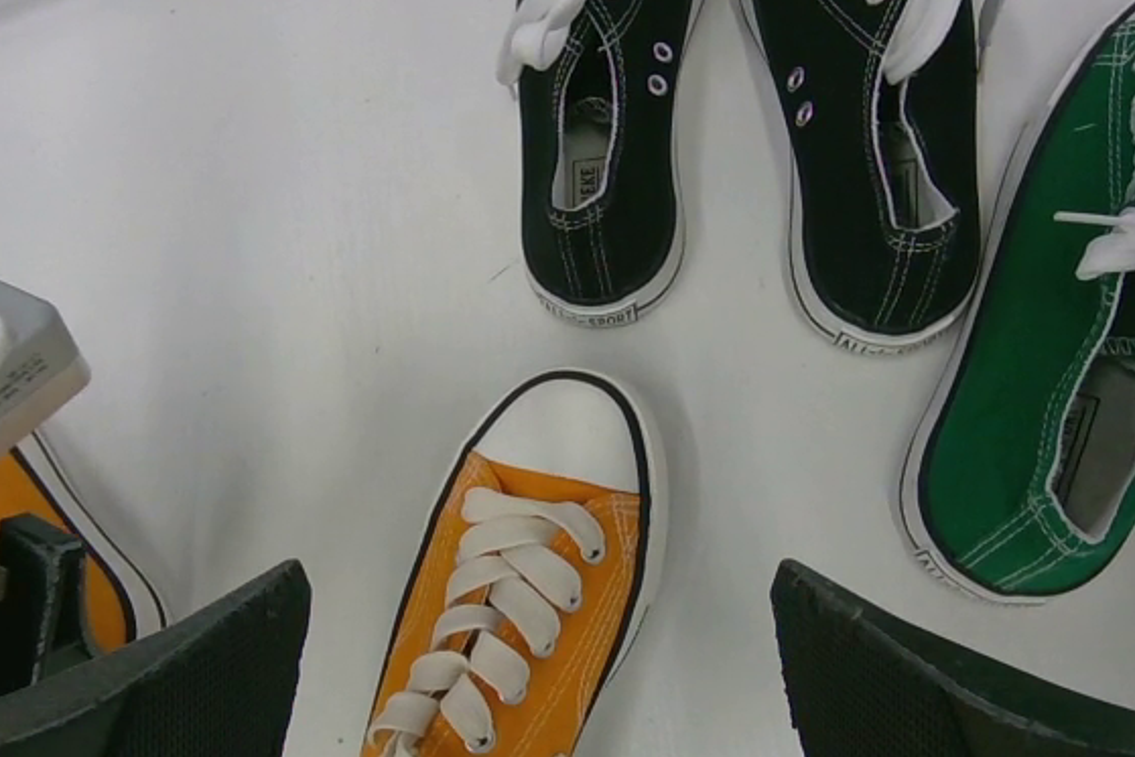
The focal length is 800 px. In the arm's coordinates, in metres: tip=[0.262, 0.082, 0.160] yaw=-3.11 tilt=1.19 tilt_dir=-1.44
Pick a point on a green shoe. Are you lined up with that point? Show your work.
Green shoe: at (1066, 392)
Going straight down, the gripper lands at: (628, 645)
Offset right in the picture ≈ 0.133 m
Offset up in the picture ≈ 0.063 m
Picture right, in the arm's axes = (cos(yaw), sin(yaw)) = (cos(-3.11), sin(-3.11)) = (-1.000, -0.032)
Picture up, in the arm's axes = (-sin(yaw), cos(yaw)) = (0.032, -1.000)
Move = offset right × picture right + offset up × picture up = 0.133 × (-1.000, -0.032) + 0.063 × (0.032, -1.000) = (-0.131, -0.067) m
New position = tip + move = (0.262, 0.082) + (-0.131, -0.067) = (0.131, 0.015) m
Distance to move = √((-0.131)² + (-0.067)²) = 0.147 m
Lined up (within 0.02 m)? 0.147 ≥ 0.02, so no
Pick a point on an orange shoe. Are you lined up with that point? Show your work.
Orange shoe: at (535, 581)
Going straight down, the gripper lands at: (628, 645)
Offset right in the picture ≈ -0.023 m
Offset up in the picture ≈ 0.017 m
Picture right, in the arm's axes = (cos(yaw), sin(yaw)) = (cos(-3.11), sin(-3.11)) = (-1.000, -0.032)
Picture up, in the arm's axes = (-sin(yaw), cos(yaw)) = (0.032, -1.000)
Move = offset right × picture right + offset up × picture up = -0.023 × (-1.000, -0.032) + 0.017 × (0.032, -1.000) = (0.024, -0.016) m
New position = tip + move = (0.262, 0.082) + (0.024, -0.016) = (0.286, 0.066) m
Distance to move = √(0.024² + (-0.016)²) = 0.029 m
Lined up (within 0.02 m)? 0.029 ≥ 0.02, so no
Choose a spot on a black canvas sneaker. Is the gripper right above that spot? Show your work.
Black canvas sneaker: at (593, 51)
Going straight down, the gripper lands at: (628, 645)
Offset right in the picture ≈ 0.002 m
Offset up in the picture ≈ 0.208 m
Picture right, in the arm's axes = (cos(yaw), sin(yaw)) = (cos(-3.11), sin(-3.11)) = (-1.000, -0.032)
Picture up, in the arm's axes = (-sin(yaw), cos(yaw)) = (0.032, -1.000)
Move = offset right × picture right + offset up × picture up = 0.002 × (-1.000, -0.032) + 0.208 × (0.032, -1.000) = (0.005, -0.208) m
New position = tip + move = (0.262, 0.082) + (0.005, -0.208) = (0.267, -0.126) m
Distance to move = √(0.005² + (-0.208)²) = 0.208 m
Lined up (within 0.02 m)? 0.208 ≥ 0.02, so no
